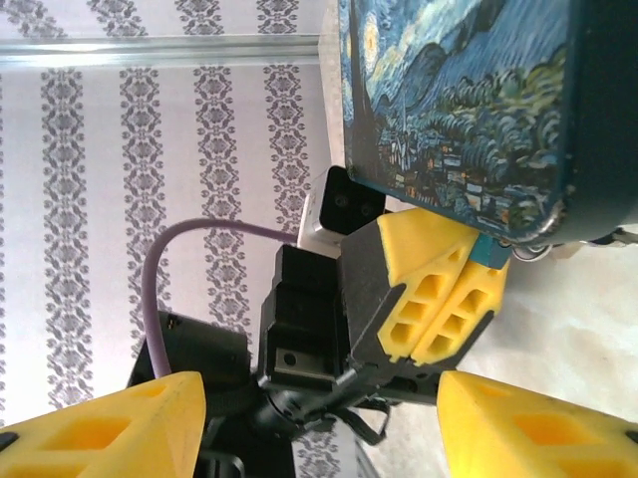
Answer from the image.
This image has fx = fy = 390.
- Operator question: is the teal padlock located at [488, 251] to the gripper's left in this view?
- no
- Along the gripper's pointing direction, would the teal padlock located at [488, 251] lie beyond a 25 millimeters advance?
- yes
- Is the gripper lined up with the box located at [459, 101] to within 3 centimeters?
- no
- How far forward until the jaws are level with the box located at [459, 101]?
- approximately 30 millimeters
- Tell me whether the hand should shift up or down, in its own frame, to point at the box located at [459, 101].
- up
